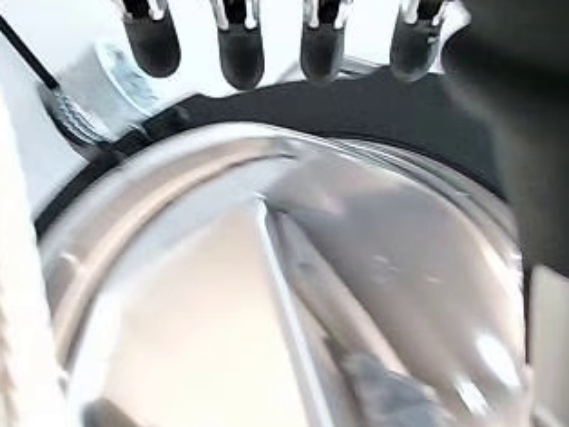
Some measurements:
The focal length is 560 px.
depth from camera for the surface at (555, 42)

5.8 cm

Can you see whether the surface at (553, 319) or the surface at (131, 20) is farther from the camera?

the surface at (131, 20)

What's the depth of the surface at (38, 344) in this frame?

19.7 cm

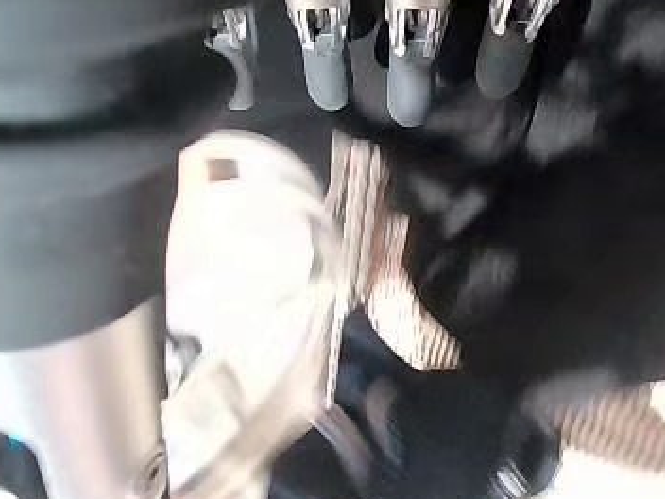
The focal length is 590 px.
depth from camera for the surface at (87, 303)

6.4 cm

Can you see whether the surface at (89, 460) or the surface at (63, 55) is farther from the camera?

the surface at (89, 460)

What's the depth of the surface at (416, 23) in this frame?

14.2 cm

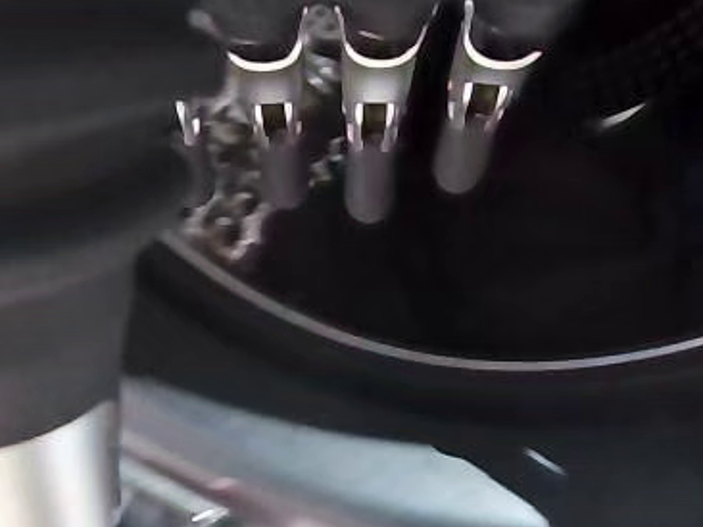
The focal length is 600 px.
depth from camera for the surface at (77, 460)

7.4 cm

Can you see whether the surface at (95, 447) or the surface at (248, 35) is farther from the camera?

the surface at (248, 35)

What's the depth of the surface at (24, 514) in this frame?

7.1 cm

